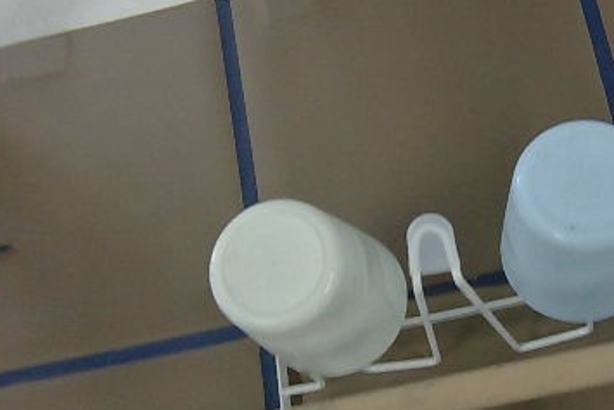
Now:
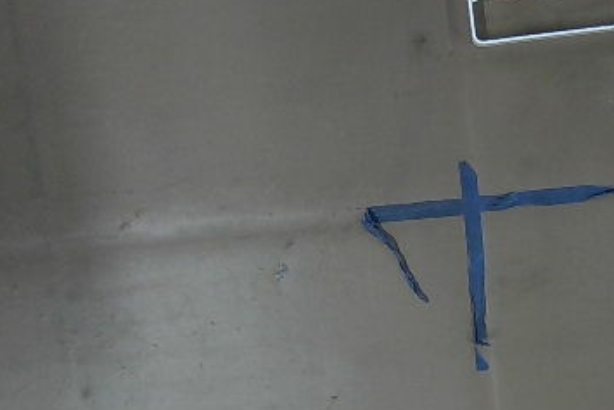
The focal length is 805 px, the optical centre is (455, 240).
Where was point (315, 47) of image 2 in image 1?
out of view
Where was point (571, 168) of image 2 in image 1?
out of view
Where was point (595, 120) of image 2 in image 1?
out of view
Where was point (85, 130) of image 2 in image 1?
out of view
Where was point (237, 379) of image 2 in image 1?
out of view
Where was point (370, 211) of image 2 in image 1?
out of view
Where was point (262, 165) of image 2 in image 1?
out of view
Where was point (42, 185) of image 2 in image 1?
out of view
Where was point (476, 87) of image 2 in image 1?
out of view
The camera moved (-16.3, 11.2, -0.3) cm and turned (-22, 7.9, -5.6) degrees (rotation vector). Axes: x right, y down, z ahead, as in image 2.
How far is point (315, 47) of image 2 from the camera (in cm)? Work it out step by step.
In image 1: out of view, so can't triangulate
Depth by eye ~ 46.9 cm
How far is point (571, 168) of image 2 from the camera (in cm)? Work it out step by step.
In image 1: out of view, so can't triangulate
Depth by eye ~ 48.1 cm
